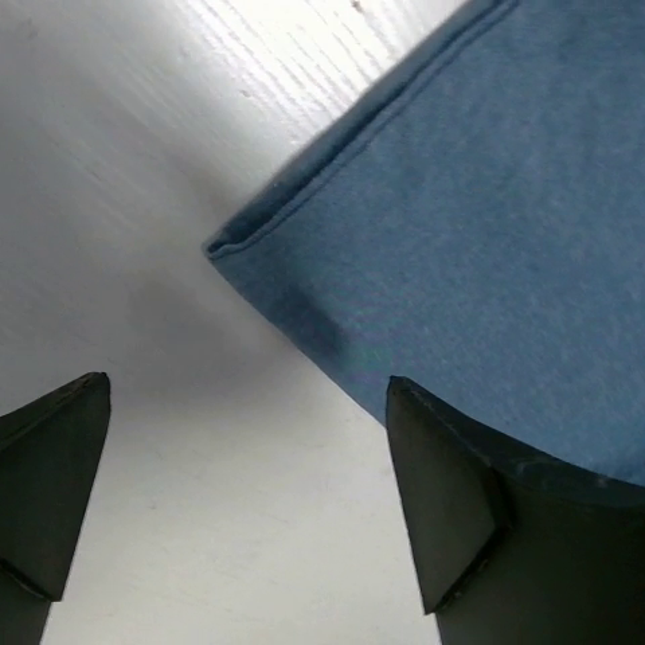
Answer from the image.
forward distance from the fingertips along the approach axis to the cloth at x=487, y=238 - 49 mm
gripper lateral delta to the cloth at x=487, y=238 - right 77 mm
